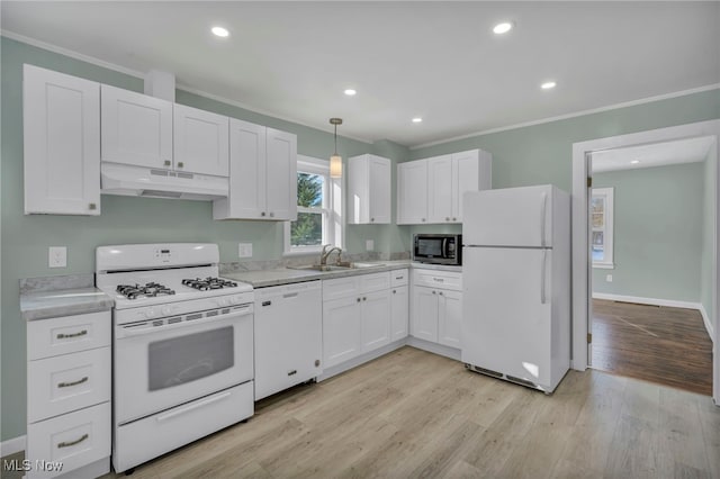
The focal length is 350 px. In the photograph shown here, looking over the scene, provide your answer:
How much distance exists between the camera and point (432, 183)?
13.7 feet

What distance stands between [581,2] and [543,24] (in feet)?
0.67

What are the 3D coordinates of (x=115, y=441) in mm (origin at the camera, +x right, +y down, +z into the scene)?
(-1348, 1112, 1914)

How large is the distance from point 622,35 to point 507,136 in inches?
72.3

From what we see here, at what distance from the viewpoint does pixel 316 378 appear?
3.05 metres

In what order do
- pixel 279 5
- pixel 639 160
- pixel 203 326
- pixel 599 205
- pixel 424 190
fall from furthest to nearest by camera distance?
pixel 599 205
pixel 639 160
pixel 424 190
pixel 203 326
pixel 279 5

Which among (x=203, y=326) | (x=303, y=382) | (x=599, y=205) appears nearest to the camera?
(x=203, y=326)

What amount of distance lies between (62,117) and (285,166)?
5.02ft

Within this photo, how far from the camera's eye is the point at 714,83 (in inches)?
108

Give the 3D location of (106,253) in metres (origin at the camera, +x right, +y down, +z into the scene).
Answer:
(-1.71, 0.09, 2.34)

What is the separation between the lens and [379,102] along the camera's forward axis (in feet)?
10.5

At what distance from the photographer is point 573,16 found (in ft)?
6.30

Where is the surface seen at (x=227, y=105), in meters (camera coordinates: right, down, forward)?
(-1.19, -1.21, 3.12)

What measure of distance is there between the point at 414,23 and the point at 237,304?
6.74 feet

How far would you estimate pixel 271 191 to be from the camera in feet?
9.96

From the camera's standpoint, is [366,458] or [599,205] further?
[599,205]

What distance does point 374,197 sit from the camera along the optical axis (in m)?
4.12

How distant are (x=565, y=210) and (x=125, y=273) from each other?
12.1ft

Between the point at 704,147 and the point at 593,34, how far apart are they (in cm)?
426

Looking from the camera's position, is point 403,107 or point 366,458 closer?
point 366,458

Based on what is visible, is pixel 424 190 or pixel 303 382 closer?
pixel 303 382

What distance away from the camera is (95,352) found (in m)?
1.85

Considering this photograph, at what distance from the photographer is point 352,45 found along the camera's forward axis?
7.30 feet
